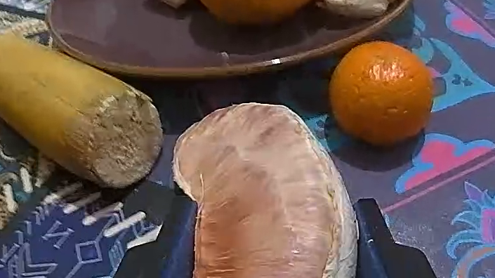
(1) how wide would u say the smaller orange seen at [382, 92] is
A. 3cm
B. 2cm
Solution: A
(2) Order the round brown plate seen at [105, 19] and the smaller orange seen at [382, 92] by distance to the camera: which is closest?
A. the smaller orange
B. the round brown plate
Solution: A
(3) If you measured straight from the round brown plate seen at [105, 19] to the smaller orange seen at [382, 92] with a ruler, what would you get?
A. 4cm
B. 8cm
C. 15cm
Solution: C
